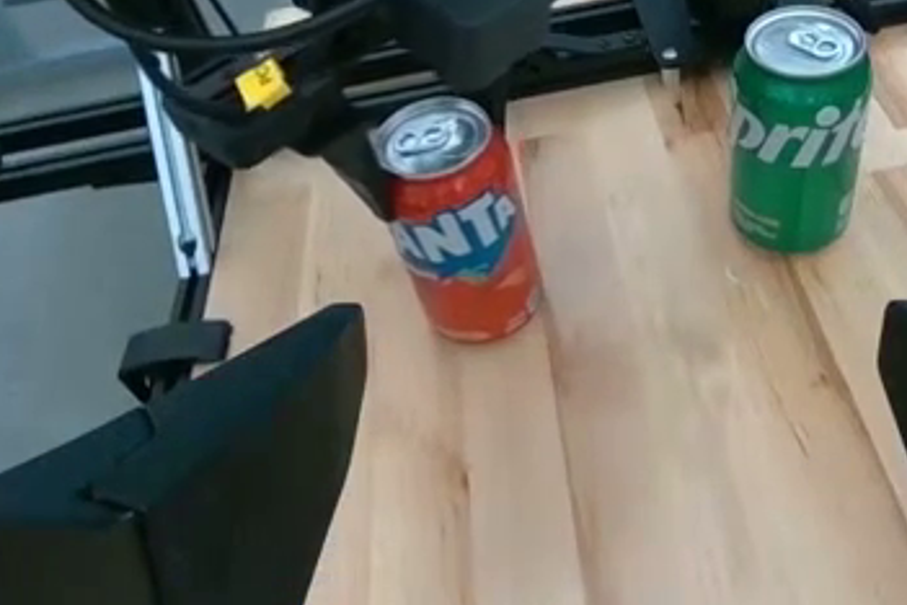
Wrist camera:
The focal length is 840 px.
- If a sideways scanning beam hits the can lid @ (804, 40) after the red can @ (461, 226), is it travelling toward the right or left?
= right
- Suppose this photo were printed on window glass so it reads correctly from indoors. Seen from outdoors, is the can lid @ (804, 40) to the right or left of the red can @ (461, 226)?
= left
